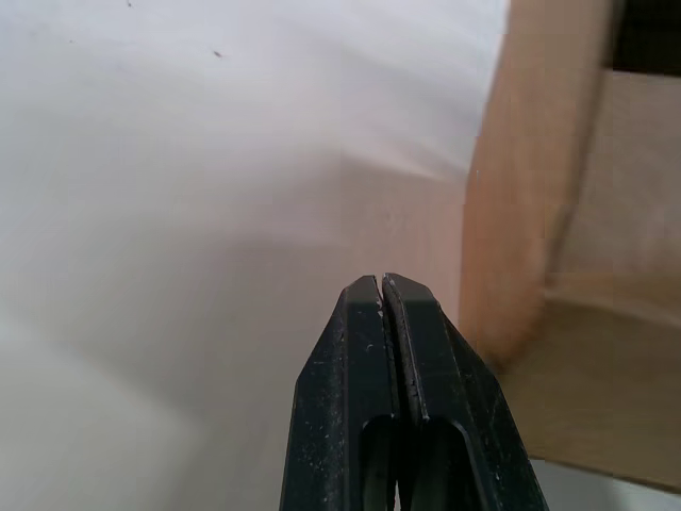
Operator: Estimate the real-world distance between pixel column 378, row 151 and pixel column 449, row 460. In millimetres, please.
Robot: 122 millimetres
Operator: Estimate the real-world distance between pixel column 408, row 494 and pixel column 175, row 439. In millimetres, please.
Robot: 49 millimetres
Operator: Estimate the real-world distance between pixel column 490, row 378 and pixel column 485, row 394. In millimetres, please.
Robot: 3 millimetres
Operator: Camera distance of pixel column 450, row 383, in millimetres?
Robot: 62 millimetres
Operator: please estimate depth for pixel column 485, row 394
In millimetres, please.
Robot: 62 millimetres
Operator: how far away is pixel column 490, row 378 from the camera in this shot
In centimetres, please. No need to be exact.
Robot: 6 centimetres
